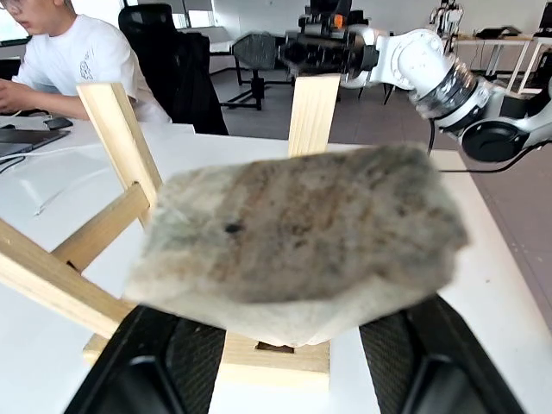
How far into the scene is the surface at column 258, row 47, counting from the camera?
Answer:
213mm
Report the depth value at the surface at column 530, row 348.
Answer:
261mm
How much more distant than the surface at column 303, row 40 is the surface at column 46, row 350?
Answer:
64mm
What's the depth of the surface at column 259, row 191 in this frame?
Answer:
59mm
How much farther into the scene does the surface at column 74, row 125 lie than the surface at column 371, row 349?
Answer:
803mm
